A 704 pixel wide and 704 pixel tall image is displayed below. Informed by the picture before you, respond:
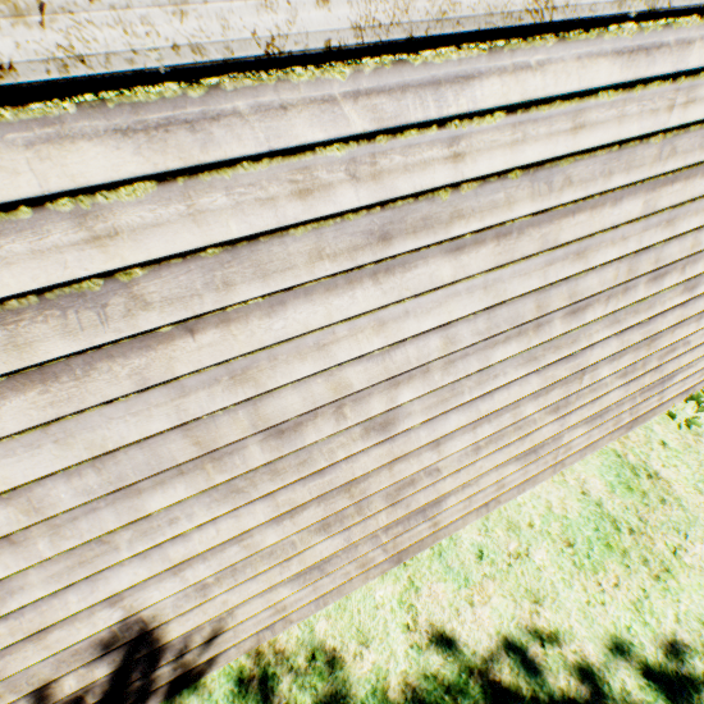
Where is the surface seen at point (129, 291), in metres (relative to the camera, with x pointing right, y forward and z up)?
(-0.77, 1.42, 0.21)

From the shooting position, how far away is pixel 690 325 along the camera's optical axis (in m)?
3.72

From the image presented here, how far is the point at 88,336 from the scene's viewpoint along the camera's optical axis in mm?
1433

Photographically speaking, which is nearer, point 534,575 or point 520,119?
point 520,119

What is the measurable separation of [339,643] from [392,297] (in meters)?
2.71

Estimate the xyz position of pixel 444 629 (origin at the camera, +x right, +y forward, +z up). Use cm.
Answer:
(71, 304, -213)

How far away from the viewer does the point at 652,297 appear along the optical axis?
313 centimetres

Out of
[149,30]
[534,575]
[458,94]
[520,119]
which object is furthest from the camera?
[534,575]

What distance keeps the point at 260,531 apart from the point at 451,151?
222 centimetres

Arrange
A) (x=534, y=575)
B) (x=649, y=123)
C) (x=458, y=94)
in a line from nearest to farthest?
(x=458, y=94) → (x=649, y=123) → (x=534, y=575)

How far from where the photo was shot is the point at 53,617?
1.98m

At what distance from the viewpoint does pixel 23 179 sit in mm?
1160

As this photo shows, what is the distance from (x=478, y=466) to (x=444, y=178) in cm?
228

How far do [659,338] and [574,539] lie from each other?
1.90 metres

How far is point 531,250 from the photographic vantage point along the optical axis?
7.40 feet

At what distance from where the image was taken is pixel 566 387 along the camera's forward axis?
3229mm

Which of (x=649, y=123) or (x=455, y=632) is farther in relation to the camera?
(x=455, y=632)

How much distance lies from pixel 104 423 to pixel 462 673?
2.93 metres

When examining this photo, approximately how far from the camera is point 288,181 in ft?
4.89

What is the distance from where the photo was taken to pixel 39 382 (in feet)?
4.69

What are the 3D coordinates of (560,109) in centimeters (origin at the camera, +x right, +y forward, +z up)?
(93, 188, 108)

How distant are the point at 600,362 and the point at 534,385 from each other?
744 millimetres
